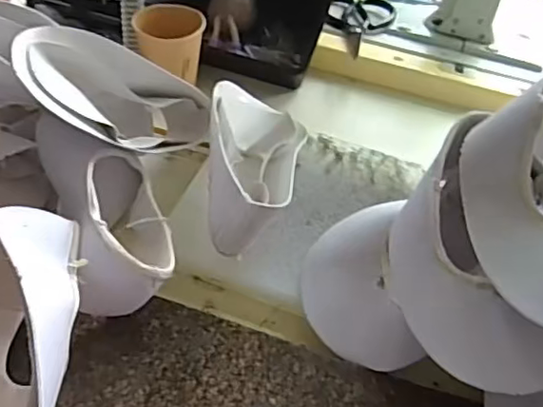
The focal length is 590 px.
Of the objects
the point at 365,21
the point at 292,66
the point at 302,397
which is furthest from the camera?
the point at 365,21

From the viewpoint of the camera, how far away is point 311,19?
66.9cm

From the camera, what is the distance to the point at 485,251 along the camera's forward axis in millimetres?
388

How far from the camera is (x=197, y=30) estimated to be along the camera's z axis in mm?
605

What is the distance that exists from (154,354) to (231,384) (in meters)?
0.06

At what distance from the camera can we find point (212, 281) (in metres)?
0.49

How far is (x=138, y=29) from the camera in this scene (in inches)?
23.66

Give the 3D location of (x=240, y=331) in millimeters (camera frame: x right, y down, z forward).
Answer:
(-24, 97, 448)

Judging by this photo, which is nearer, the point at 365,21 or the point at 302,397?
the point at 302,397

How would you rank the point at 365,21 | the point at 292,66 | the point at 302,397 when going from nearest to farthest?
the point at 302,397 < the point at 292,66 < the point at 365,21

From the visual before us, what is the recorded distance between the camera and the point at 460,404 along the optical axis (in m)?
0.42

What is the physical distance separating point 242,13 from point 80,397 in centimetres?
44.4

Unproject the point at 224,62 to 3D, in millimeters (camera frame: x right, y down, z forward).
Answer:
(-52, -157, 659)

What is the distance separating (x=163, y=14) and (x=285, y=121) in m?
0.18

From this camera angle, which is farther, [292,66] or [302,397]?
[292,66]

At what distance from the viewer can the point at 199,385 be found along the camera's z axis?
41.6 cm

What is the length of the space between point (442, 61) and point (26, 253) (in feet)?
1.76

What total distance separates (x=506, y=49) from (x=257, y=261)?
1.498 ft

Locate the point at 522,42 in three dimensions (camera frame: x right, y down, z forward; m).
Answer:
(0.321, -0.206, 0.764)

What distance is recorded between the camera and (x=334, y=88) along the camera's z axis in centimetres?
70.3

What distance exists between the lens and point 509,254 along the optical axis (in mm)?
379

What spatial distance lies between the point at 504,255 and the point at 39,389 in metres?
0.29
